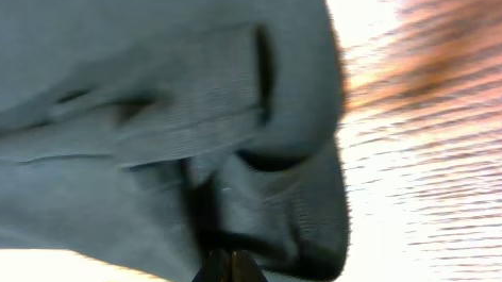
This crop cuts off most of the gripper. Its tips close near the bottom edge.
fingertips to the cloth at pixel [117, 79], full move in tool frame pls Left: 0.045 meters, then up: 0.037 meters, then forward: 0.063 meters
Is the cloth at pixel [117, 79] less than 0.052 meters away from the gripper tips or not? Nope
